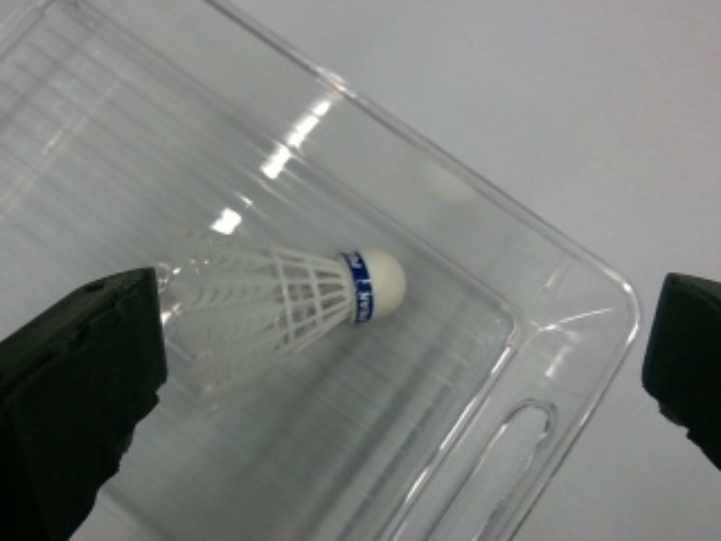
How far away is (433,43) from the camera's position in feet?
0.694

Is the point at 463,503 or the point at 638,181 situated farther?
the point at 638,181

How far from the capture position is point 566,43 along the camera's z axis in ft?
0.702

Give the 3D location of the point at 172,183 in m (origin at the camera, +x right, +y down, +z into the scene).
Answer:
(-0.077, -0.035, 0.199)

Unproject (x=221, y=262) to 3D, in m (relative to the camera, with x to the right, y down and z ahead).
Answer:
(-0.055, -0.003, 0.193)

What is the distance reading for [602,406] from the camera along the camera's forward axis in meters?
0.192

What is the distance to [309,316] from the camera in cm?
18.5

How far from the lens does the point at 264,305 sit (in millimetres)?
189

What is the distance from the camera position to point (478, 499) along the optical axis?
0.185 metres

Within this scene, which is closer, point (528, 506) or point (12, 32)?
point (528, 506)

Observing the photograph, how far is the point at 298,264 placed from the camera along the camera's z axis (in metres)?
0.182

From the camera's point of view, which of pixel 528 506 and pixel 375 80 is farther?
pixel 375 80

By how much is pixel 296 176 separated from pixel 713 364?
0.159 meters

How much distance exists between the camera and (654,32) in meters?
0.216

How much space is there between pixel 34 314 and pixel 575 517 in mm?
223

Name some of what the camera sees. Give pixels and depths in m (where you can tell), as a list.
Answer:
- white shuttlecock [287, 298]: 0.185 m
- clear plastic tray [577, 271]

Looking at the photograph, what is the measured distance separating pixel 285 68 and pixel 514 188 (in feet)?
0.358

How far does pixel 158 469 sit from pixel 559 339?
163 millimetres
